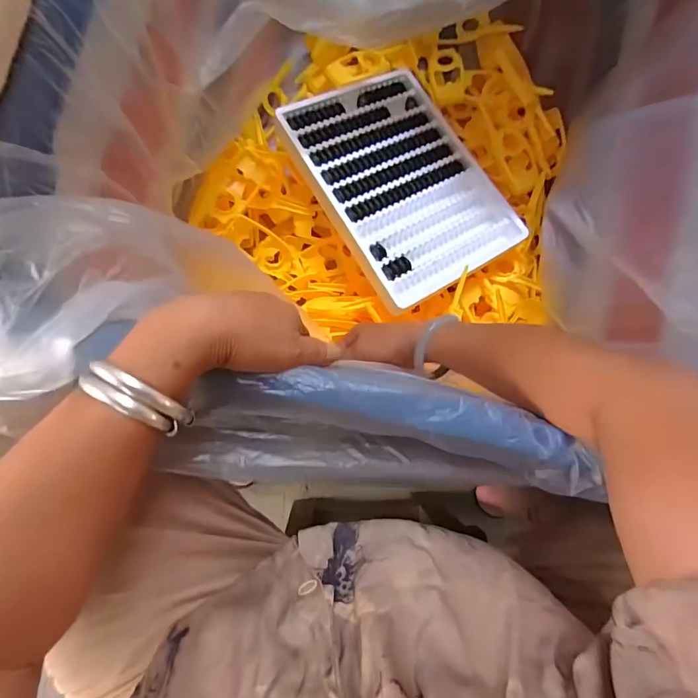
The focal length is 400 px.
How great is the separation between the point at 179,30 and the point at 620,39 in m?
0.611

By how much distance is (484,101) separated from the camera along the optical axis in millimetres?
681

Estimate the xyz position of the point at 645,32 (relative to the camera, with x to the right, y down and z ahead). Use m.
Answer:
(0.384, -0.410, 0.524)

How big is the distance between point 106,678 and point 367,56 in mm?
827

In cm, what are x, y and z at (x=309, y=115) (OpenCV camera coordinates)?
(-5.8, -34.7, 60.0)

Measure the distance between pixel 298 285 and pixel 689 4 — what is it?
588 mm

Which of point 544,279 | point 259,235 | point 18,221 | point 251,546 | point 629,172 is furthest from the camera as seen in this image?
point 259,235

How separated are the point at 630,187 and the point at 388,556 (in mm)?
503

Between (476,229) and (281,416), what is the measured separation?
1.543ft

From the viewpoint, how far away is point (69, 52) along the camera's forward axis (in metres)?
0.304

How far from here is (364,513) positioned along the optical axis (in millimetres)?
610

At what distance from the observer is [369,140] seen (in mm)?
613

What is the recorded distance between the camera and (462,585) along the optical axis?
227 millimetres

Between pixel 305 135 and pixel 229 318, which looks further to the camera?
pixel 305 135

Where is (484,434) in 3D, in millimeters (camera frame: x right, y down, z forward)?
(93, 59, 278)

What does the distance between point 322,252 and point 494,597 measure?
55.5cm

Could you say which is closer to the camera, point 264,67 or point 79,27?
point 79,27

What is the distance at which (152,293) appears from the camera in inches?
10.71

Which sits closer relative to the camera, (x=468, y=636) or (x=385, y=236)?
(x=468, y=636)

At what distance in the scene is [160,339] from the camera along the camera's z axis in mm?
218

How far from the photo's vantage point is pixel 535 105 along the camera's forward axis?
2.145ft

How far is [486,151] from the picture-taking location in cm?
68.0

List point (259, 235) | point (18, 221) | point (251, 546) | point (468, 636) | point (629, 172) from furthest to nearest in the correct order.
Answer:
point (259, 235) > point (629, 172) > point (251, 546) > point (18, 221) > point (468, 636)
